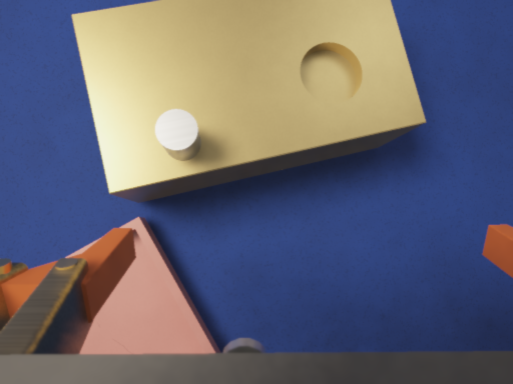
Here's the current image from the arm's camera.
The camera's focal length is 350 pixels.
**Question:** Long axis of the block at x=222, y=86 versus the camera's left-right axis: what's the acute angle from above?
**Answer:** around 14°

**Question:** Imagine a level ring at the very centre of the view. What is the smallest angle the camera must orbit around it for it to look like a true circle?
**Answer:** around 8°

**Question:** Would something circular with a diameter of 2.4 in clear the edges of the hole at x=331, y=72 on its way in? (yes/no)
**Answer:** no

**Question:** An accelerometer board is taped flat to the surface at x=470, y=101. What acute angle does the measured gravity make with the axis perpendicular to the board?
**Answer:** around 0°

